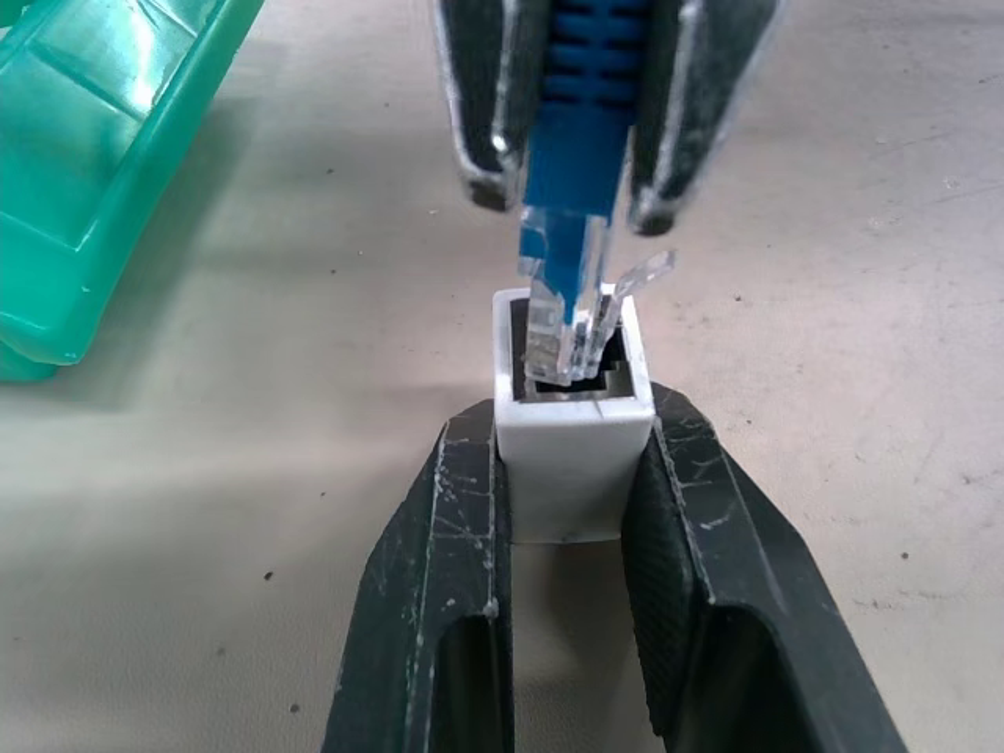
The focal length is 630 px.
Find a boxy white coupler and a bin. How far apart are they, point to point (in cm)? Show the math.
Boxy white coupler: at (571, 430), depth ≈ 7.2 cm
Bin: at (94, 174), depth ≈ 10.1 cm
Offset across the image ≈ 8.4 cm
Depth offset = 10.1 − 7.2 = 2.9 cm
Distance = √(offset across the image² + depth offset²) = √(8.4² + 2.9²) = 8.9 cm
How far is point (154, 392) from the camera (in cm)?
10.8
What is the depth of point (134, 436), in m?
0.104
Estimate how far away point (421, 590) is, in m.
0.061
